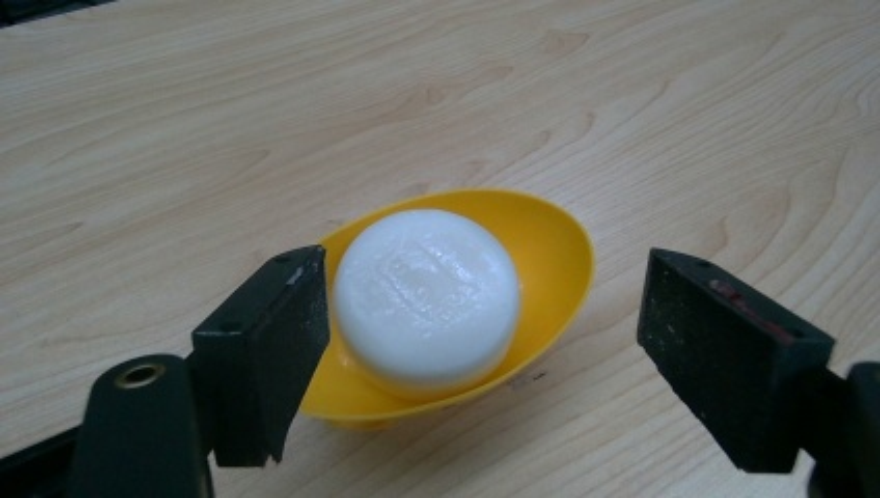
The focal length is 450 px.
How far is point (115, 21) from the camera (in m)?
0.300
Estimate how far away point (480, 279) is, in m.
0.151
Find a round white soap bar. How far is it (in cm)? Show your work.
Pixel: (426, 285)
Endpoints: (425, 210), (425, 395)
Size in pixels = 395 - 210 = 185 px
Physical size ≈ 6.4 cm
Distance = focal length × physical size / size in pixels = 450 × 6.4 / 185 = 15.6 cm
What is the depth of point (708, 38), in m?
0.319
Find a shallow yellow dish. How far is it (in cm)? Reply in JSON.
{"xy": [542, 235], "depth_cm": 18.0}
